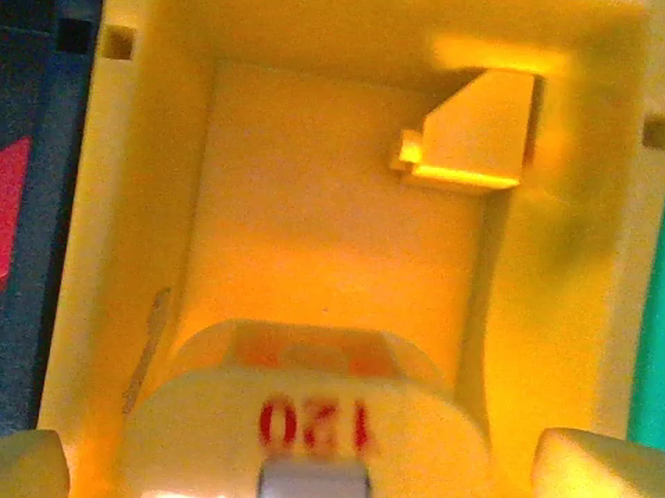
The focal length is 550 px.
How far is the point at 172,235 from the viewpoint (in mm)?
154

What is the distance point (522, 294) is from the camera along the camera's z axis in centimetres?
15.1

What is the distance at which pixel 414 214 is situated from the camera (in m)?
0.188

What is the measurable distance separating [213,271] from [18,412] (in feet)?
0.274

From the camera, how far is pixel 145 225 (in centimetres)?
12.6

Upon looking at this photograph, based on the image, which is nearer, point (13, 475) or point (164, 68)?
point (13, 475)

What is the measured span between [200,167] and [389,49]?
71mm

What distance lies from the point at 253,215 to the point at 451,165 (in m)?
0.066

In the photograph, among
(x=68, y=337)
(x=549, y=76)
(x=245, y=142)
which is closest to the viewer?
(x=68, y=337)

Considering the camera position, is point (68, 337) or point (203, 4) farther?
point (203, 4)

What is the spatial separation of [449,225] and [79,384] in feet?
0.419

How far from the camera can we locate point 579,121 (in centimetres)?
13.8

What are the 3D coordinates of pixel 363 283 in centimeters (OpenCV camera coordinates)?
(1.0, 1.2, 18.7)

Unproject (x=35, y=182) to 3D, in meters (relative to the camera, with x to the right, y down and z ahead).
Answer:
(-0.061, -0.014, 0.107)

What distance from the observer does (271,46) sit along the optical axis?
161 millimetres

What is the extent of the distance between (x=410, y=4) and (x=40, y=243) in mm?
97

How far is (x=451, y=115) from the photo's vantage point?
0.158 metres

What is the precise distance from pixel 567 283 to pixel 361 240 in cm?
7.1

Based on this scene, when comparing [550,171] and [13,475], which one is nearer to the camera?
[13,475]

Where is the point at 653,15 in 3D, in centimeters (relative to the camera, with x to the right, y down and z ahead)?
(6.6, -4.8, 11.6)

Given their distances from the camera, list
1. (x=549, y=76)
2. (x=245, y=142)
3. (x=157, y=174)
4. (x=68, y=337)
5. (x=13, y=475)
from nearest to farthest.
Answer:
(x=13, y=475) < (x=68, y=337) < (x=157, y=174) < (x=549, y=76) < (x=245, y=142)

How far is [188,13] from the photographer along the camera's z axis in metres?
0.129

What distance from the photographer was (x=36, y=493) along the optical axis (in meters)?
0.080
